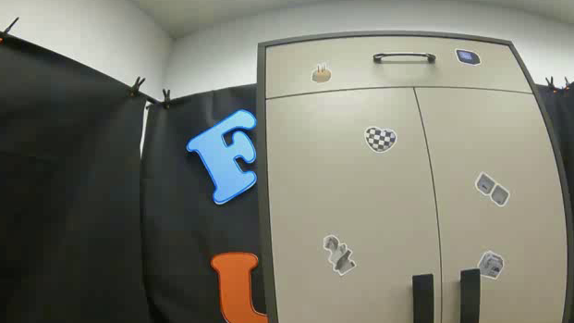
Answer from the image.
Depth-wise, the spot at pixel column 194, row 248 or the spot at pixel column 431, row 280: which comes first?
The spot at pixel column 431, row 280.
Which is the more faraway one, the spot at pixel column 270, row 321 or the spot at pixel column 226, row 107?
The spot at pixel column 226, row 107.
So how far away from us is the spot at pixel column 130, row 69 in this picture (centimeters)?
139.4 centimetres.
